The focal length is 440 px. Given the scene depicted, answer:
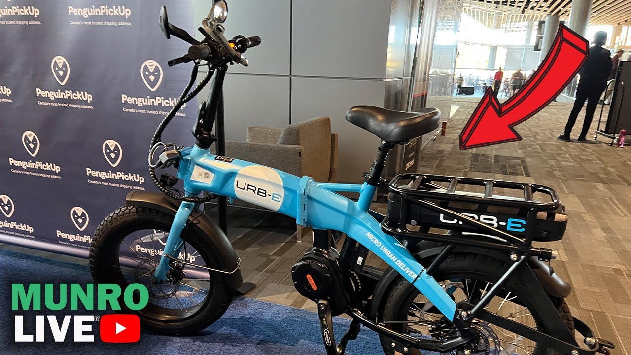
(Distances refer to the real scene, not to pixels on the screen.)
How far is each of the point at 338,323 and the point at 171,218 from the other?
89 cm

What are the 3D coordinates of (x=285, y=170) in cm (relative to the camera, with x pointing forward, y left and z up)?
(296, 20, 5)

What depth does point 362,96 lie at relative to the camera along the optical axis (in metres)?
3.77

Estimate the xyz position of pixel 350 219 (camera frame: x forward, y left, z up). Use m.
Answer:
(1.54, -0.12, -0.15)

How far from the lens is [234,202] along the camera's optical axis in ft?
11.0

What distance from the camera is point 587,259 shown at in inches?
113

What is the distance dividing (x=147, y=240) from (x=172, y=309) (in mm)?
348

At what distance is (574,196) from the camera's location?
4305 mm

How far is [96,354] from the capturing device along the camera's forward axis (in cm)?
177

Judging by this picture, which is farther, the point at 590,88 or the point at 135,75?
the point at 590,88

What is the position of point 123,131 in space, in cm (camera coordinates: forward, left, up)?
(209, 91, 22)

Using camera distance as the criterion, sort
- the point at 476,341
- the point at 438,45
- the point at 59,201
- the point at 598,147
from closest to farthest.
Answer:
the point at 476,341 < the point at 59,201 < the point at 438,45 < the point at 598,147

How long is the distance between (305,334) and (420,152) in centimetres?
359

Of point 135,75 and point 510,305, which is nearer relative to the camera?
point 510,305

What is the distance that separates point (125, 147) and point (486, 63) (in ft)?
15.6

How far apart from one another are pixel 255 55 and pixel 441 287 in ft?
10.1

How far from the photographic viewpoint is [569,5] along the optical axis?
409 centimetres

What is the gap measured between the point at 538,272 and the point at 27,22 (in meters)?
2.44

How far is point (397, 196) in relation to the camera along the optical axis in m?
1.40

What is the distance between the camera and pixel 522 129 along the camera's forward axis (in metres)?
8.08

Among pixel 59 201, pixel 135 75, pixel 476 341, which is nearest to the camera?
pixel 476 341

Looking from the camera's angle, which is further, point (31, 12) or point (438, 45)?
point (438, 45)

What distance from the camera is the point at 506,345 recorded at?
1.61 m
